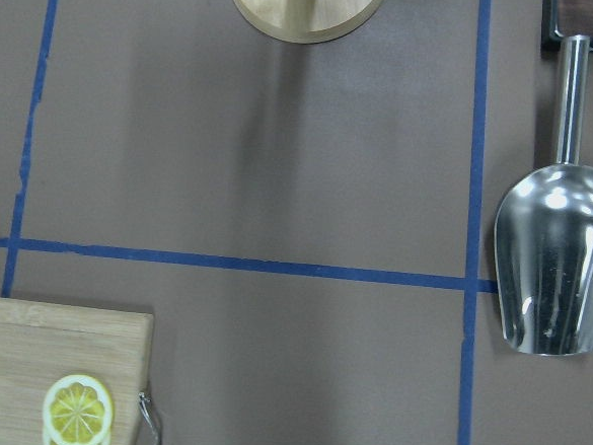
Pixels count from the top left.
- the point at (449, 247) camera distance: 0.383 m.
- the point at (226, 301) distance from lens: 0.397 m.
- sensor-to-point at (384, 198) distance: 0.392 m.
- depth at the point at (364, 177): 0.395 m.
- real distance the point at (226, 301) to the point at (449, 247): 0.190 m.
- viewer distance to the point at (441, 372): 0.375 m.
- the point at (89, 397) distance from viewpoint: 0.377 m.
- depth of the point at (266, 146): 0.406 m.
